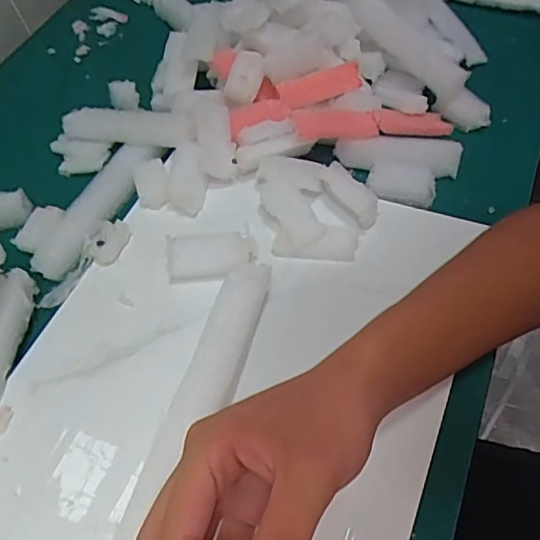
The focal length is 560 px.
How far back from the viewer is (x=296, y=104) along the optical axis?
1.691 feet

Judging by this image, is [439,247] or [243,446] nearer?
[243,446]

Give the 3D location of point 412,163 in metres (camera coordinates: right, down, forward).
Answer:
(0.122, -0.091, 0.465)

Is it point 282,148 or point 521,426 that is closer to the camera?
point 282,148

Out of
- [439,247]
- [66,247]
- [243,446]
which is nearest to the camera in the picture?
[243,446]

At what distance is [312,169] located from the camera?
455mm

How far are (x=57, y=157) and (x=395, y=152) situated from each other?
31.6 centimetres

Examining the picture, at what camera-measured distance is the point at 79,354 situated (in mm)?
424

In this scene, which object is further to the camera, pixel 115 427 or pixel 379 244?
pixel 379 244

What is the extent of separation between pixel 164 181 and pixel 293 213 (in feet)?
0.406

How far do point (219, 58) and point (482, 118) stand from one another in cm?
24.9

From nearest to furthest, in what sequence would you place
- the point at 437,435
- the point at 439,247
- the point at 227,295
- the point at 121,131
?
1. the point at 437,435
2. the point at 227,295
3. the point at 439,247
4. the point at 121,131

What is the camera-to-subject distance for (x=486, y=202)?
0.456 meters

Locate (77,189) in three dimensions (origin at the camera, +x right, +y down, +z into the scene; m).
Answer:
(-0.176, -0.074, 0.530)

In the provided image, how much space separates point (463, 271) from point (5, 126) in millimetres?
490

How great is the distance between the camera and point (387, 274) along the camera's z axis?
16.77 inches

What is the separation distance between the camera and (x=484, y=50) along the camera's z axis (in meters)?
0.540

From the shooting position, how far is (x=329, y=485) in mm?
230

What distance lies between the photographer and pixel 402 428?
1.131 feet

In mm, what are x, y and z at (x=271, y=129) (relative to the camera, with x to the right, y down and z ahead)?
(1, -120, 475)

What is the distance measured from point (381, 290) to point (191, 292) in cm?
14.6

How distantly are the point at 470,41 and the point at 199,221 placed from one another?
32.6 centimetres

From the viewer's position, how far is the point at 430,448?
0.342 meters
